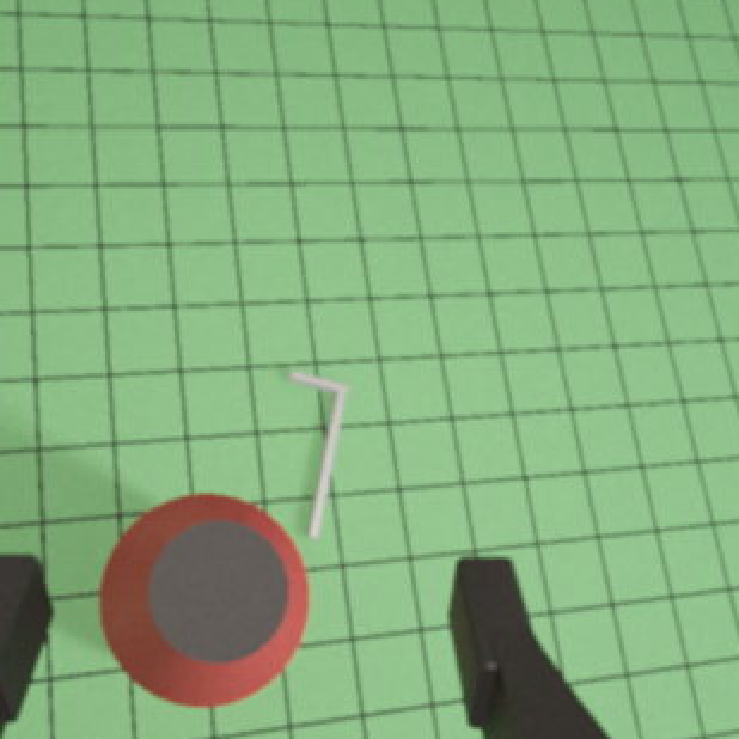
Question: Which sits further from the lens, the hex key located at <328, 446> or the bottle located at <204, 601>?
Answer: The hex key.

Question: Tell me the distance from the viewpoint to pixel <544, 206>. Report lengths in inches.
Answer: About 14.5 inches.

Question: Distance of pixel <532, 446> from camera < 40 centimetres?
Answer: Yes.

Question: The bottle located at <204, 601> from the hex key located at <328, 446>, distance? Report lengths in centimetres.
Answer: About 14.5 centimetres.

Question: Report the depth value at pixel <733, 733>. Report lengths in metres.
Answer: About 0.312 metres.

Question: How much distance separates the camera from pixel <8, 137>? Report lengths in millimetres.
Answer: About 306 millimetres.

